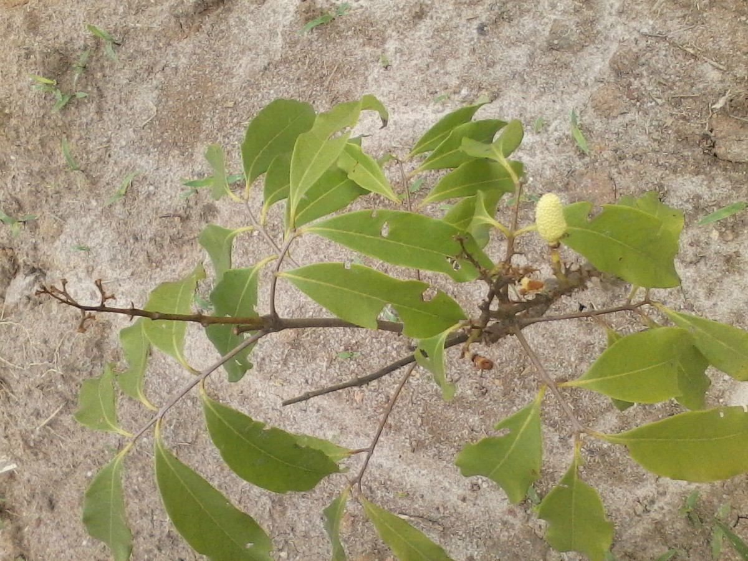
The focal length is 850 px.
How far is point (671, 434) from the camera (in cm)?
37.1
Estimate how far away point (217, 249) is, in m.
0.418
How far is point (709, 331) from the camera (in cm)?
41.0
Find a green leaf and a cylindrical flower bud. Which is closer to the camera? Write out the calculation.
Green leaf: pixel (404, 240), depth ≈ 38.5 cm
Cylindrical flower bud: pixel (550, 218), depth ≈ 34.6 cm
Depths: 34.6 < 38.5
Closer: cylindrical flower bud
